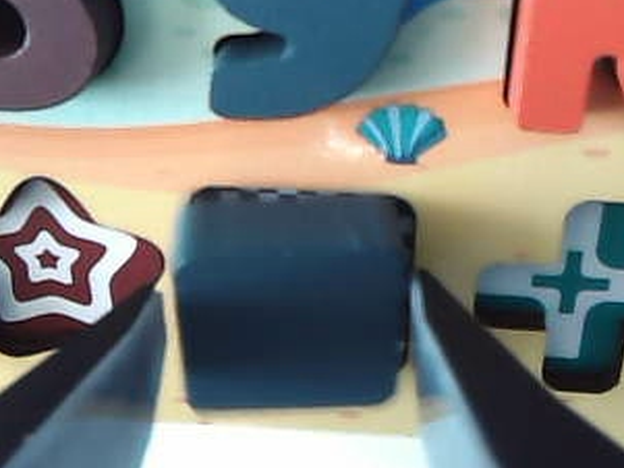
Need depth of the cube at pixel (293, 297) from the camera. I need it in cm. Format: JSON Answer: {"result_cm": 12.7}
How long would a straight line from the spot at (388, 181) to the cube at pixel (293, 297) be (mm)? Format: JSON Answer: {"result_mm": 22}
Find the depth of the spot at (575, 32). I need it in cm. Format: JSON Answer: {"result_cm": 11.1}
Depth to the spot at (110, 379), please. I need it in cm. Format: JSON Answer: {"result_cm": 11.4}
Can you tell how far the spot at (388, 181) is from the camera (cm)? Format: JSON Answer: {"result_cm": 13.3}
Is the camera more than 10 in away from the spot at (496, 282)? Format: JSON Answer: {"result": false}
